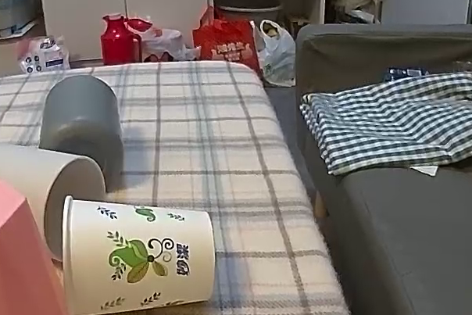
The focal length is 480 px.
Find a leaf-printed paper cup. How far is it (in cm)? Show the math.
Pixel: (126, 255)
Opposite edges: (64, 257), (214, 257)
Size in the image = 214 − 64 = 150 px
Actual size ≈ 7.9 cm
Distance = focal length × actual size / size in the image = 480 × 7.9 / 150 = 25.3 cm
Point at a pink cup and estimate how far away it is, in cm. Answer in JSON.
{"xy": [4, 288], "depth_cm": 21.3}
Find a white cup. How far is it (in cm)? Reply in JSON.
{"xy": [48, 178], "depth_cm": 28.5}
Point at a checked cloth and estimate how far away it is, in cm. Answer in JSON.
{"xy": [434, 118], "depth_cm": 81.4}
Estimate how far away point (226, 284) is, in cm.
29.9
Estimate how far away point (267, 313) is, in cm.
27.7
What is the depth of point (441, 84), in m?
0.872
